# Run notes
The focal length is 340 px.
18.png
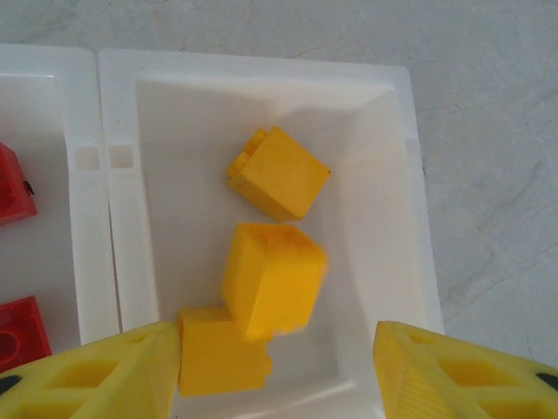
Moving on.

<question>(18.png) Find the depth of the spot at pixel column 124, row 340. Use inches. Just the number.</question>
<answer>3.1</answer>
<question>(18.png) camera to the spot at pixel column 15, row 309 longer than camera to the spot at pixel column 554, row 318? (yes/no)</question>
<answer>no</answer>
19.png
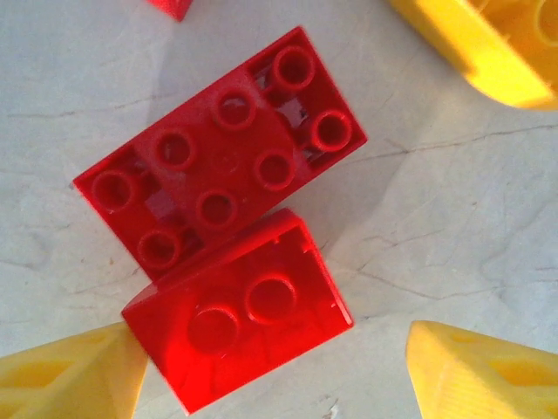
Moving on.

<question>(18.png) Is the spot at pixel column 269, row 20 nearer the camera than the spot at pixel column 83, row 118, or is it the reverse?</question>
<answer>spot at pixel column 83, row 118</answer>
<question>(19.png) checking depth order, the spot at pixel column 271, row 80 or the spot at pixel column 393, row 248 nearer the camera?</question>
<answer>spot at pixel column 271, row 80</answer>
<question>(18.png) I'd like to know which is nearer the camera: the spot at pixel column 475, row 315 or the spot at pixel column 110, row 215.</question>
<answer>spot at pixel column 110, row 215</answer>
